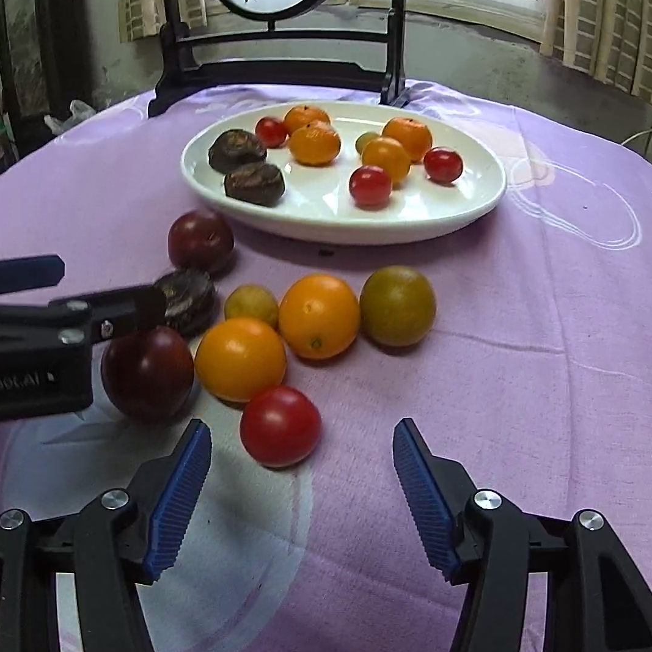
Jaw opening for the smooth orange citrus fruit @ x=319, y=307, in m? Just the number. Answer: 0.035
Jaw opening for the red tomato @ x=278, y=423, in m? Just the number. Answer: 0.030
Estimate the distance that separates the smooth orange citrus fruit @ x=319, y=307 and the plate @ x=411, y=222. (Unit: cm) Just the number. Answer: 7.3
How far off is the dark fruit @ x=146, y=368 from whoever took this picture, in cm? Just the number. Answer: 13.6
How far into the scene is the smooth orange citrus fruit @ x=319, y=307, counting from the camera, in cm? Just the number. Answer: 15.9
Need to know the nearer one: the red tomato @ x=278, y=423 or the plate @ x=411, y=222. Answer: red tomato
